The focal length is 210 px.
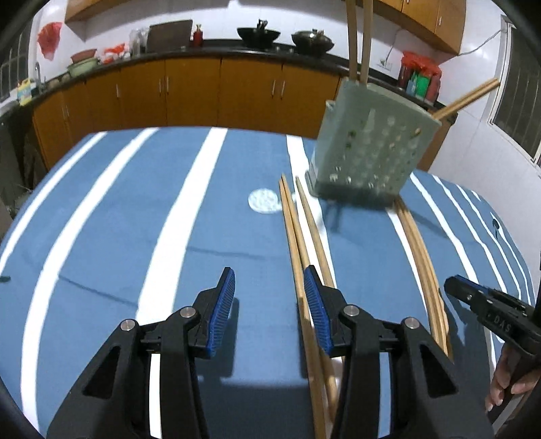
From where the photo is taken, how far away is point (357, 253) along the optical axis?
19.7cm

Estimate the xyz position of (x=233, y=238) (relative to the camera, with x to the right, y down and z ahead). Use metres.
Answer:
(-0.033, 0.018, 0.187)

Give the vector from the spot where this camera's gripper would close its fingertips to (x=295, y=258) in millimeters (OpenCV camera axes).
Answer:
(23, -1, 50)

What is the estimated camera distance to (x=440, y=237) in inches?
9.48

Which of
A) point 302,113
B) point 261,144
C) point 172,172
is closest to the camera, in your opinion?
point 172,172

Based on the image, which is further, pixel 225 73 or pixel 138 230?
pixel 225 73

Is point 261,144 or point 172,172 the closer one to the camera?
point 172,172

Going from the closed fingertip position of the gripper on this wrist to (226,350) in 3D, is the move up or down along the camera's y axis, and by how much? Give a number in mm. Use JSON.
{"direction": "down", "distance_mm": 55}

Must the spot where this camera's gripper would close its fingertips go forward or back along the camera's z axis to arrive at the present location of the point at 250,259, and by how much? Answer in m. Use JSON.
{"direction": "forward", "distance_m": 0.044}

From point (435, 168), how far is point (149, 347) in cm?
220.2

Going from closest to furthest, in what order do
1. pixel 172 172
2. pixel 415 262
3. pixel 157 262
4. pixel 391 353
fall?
1. pixel 391 353
2. pixel 157 262
3. pixel 415 262
4. pixel 172 172

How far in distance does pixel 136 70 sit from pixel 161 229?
149.0 cm

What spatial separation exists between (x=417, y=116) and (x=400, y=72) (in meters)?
2.075

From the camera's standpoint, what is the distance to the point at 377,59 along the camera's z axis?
1.309 metres

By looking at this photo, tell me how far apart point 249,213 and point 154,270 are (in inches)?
4.23

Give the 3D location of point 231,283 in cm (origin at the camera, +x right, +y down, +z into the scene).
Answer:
(-2.2, 3.7, 11.5)

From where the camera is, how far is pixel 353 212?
24.0 cm

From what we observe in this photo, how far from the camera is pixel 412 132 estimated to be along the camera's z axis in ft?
0.575

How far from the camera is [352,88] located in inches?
5.85

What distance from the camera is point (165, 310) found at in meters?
0.130

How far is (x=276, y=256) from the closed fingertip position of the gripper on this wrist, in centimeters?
5.1

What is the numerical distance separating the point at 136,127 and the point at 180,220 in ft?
5.113

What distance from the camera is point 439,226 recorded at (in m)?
0.260

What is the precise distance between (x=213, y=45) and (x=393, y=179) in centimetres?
183.6

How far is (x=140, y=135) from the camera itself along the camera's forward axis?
0.966ft

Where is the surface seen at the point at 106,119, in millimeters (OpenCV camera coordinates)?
(-1300, -791, 1130)
